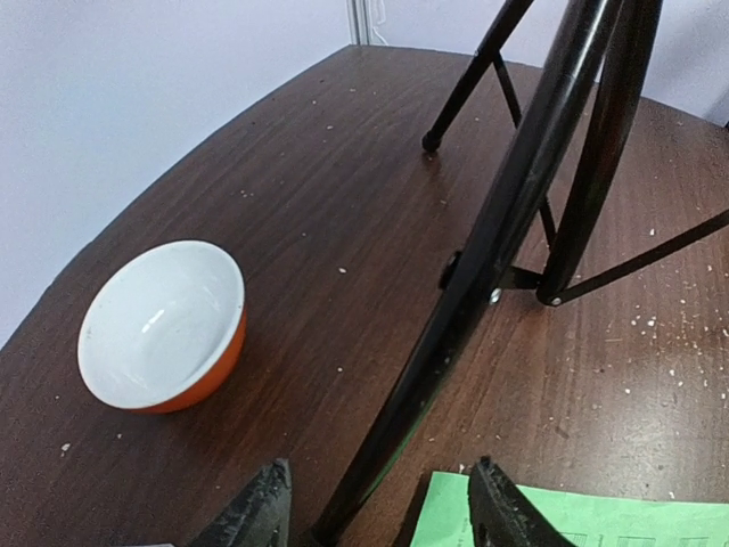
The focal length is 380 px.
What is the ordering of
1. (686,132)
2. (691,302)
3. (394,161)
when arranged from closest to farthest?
(691,302)
(394,161)
(686,132)

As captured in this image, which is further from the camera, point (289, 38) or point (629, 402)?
point (289, 38)

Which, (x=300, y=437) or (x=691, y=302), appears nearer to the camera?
(x=300, y=437)

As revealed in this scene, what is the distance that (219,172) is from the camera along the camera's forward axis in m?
0.386

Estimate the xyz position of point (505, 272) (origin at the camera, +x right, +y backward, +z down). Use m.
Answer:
(0.032, -0.091, -0.003)

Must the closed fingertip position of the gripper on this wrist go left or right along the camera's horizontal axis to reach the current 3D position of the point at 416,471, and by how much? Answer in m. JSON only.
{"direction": "right", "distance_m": 0.021}

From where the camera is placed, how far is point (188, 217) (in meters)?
0.341

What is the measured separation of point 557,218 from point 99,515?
0.407 metres

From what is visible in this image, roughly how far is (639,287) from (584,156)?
0.493ft

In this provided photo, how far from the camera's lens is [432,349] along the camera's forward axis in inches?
3.90

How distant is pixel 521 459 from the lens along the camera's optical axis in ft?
0.601

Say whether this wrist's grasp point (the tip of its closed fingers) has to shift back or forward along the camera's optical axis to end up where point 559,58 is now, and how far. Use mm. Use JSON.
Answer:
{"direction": "back", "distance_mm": 23}

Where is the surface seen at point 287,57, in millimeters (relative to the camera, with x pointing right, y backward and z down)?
(-139, -526, -361)

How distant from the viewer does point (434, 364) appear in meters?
0.100

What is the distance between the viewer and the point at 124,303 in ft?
0.721

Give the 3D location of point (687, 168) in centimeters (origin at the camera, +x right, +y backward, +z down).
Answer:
(37.1, -33.6, -13.9)

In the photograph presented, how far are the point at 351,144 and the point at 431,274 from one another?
0.652 feet

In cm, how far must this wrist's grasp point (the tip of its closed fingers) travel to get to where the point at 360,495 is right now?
3.9

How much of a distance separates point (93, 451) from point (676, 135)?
71.1 cm

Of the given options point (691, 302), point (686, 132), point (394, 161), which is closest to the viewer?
point (691, 302)

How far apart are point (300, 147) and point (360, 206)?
0.437 feet

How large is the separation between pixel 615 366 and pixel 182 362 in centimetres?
28.1

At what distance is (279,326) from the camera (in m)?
0.253

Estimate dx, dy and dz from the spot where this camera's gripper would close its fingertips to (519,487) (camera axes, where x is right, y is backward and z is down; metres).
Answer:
(0.071, -0.071, 0.049)

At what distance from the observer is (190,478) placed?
18.9 cm

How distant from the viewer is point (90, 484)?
18.3 centimetres
